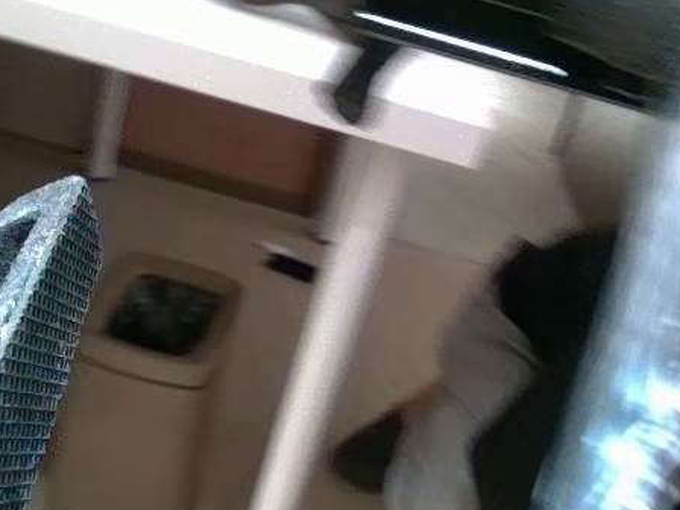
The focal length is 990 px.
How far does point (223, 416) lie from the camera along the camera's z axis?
4.828 ft

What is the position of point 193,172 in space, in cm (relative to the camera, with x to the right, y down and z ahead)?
(-30.2, -17.0, 205.9)

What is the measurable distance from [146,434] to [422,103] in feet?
2.060

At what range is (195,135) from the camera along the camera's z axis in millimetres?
2018

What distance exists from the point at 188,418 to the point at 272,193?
3.267 ft

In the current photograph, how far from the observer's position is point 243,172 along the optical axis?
2052 mm

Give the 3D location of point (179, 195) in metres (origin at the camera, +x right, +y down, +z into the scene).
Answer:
(-0.324, -0.121, 2.021)

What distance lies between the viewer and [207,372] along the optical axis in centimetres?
110.5

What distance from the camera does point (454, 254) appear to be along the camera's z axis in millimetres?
2141

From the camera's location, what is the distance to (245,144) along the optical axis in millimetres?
2022

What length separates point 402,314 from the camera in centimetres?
185.9

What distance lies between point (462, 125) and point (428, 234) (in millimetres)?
1495

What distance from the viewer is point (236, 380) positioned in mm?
1556

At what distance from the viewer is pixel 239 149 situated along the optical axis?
202.7cm

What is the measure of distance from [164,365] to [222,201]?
98.6cm

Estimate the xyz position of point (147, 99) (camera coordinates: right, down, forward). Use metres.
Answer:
(-0.382, -0.310, 1.985)
